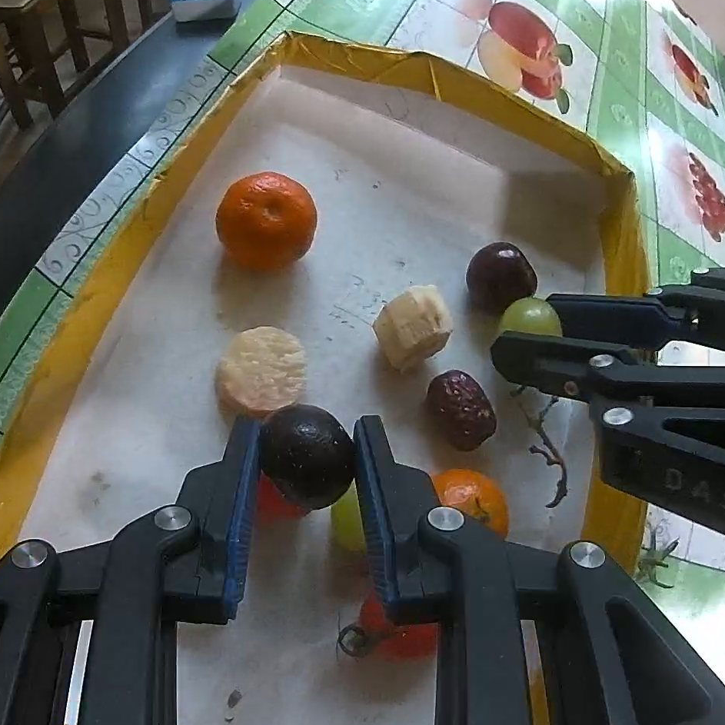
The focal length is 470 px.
Compared with 4.1 cm, is the dark fruit seen at (304, 442) wider? Format: JSON
=> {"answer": false}
Is the tangerine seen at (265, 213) narrower than a width of 8 cm? Format: JSON
=> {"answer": true}
Regarding the picture, is the dark fruit seen at (304, 442) down or up from the tangerine? Format: JSON
=> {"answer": "down"}
